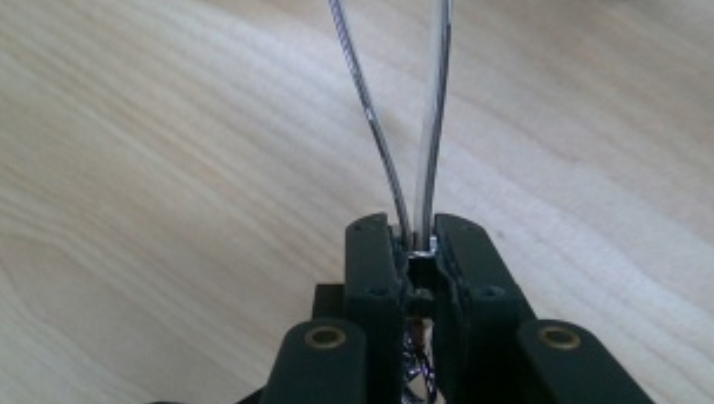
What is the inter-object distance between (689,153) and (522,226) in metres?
0.06

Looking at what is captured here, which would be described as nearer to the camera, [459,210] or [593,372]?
[593,372]

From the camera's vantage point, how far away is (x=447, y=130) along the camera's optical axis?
16.6 cm

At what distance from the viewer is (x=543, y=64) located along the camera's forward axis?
6.58 inches

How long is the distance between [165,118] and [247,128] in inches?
1.09

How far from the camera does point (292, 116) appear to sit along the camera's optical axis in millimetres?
169

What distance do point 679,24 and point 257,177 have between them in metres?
0.15

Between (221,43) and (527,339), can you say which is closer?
(527,339)

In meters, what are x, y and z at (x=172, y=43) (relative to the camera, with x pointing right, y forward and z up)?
(-0.061, 0.175, 0.053)

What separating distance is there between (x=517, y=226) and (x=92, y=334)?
5.55 inches

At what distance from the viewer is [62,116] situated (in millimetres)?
173

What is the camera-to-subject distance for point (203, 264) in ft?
0.54

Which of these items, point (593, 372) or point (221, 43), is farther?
point (221, 43)

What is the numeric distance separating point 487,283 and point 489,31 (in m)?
0.11

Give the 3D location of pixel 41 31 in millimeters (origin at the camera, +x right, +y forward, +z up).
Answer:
(-107, 177, 57)

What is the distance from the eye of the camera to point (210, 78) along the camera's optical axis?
0.17 metres

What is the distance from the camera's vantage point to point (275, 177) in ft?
0.55

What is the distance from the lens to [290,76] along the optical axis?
0.561 feet

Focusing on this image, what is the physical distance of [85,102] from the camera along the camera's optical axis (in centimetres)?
17.4

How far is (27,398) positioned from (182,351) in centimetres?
5.3

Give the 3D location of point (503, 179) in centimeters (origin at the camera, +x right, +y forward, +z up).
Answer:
(4.7, 16.3, 0.7)
